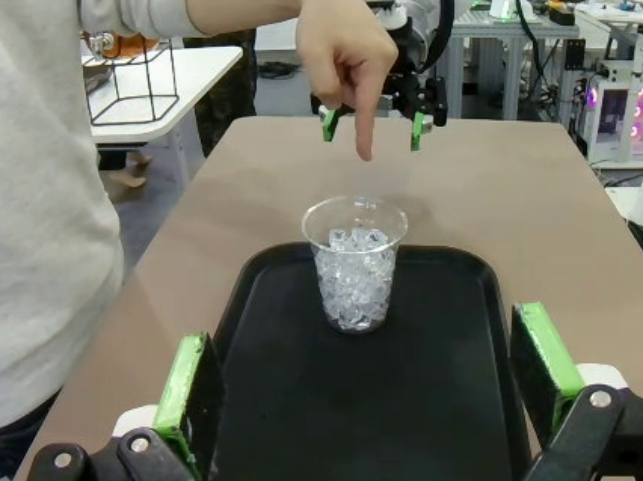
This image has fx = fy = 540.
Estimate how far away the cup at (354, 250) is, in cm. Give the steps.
Physical size ≈ 12.5 cm
Endpoints: (354, 198), (354, 332)
Size in pixels = 332 - 198 = 134 px
Depth = focal length × physical size / size in pixels = 540 × 12.5 / 134 = 50.4 cm
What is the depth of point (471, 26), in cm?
227.1
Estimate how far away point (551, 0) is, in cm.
251.6
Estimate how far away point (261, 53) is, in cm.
417.3
